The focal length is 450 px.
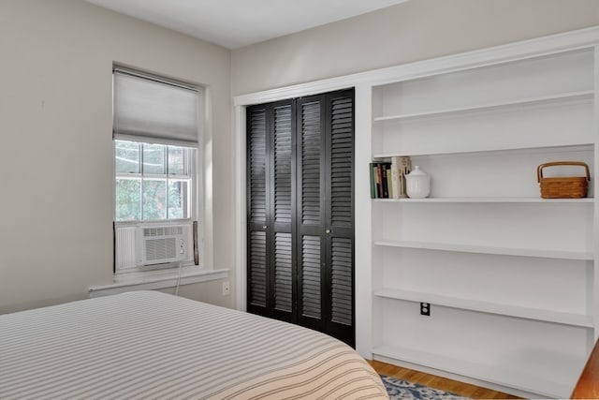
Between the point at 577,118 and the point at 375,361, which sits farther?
the point at 375,361

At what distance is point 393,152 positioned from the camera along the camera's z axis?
332cm

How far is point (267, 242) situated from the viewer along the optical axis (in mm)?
3900

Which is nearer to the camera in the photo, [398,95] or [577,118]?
[577,118]

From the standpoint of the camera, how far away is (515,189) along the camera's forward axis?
281cm

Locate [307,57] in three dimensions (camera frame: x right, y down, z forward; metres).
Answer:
(0.06, -1.15, 3.63)

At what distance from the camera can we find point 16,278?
2.71m

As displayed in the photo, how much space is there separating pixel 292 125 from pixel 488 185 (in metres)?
1.58

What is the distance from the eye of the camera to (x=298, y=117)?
3.65 m

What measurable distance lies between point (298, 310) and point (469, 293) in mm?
1368

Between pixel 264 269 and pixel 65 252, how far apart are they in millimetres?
1591

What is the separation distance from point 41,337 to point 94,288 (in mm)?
1418

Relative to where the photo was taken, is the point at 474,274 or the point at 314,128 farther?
the point at 314,128

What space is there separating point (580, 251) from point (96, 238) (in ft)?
10.1

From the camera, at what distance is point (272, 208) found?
3.84 meters

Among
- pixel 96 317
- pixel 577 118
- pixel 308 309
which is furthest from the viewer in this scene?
pixel 308 309

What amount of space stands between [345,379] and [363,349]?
181 centimetres

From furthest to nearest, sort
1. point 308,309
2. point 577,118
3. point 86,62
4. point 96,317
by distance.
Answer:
1. point 308,309
2. point 86,62
3. point 577,118
4. point 96,317

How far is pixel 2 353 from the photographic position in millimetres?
1555

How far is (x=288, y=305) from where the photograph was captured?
12.3ft

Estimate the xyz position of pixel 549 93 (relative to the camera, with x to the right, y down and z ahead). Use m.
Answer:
(1.50, -0.64, 2.68)

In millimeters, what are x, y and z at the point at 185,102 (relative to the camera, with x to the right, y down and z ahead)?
(-962, -823, 3797)

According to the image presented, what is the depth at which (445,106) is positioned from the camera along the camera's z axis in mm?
3076
